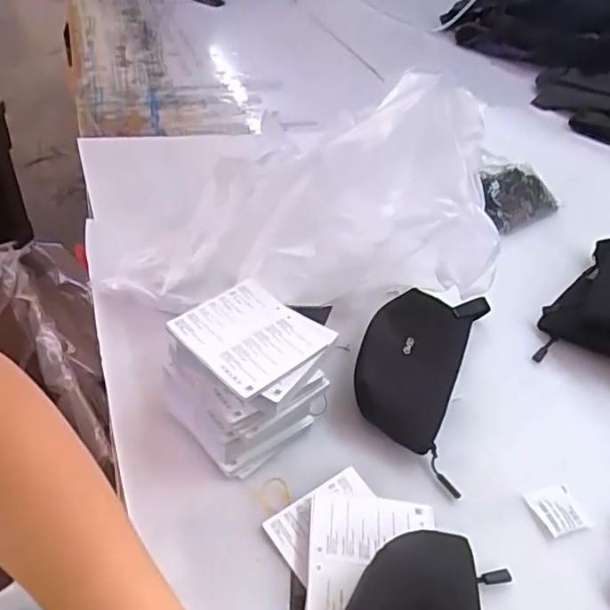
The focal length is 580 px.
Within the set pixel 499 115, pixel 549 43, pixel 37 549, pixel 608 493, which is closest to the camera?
pixel 37 549

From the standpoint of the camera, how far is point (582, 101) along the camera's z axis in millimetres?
1082

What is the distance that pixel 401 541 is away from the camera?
0.39 metres

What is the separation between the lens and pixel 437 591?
0.37 m

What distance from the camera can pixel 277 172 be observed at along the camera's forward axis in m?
0.52

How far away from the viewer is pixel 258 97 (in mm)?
1140

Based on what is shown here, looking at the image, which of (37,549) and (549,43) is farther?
(549,43)

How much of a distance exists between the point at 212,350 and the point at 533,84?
3.763 feet

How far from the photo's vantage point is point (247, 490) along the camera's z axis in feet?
1.53

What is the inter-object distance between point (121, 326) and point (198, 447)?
17.3 cm

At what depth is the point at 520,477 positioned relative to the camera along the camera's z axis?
0.49 meters

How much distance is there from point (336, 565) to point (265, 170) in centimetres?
33.9

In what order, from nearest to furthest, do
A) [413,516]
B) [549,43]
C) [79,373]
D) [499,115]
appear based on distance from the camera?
1. [413,516]
2. [79,373]
3. [499,115]
4. [549,43]

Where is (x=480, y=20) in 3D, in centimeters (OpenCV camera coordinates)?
(44.2, -71.4, 145.3)

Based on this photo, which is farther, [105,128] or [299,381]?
[105,128]

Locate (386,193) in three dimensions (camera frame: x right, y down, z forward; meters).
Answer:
(0.081, -0.110, 0.572)

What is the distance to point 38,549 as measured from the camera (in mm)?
291

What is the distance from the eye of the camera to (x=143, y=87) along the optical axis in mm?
1116

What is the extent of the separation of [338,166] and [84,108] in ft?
2.08

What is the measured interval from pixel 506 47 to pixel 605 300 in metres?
0.89

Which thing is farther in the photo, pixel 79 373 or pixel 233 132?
pixel 233 132

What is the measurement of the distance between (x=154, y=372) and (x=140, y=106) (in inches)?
24.80

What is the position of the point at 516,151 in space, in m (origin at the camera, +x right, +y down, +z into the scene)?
(0.341, -0.248, 0.932)
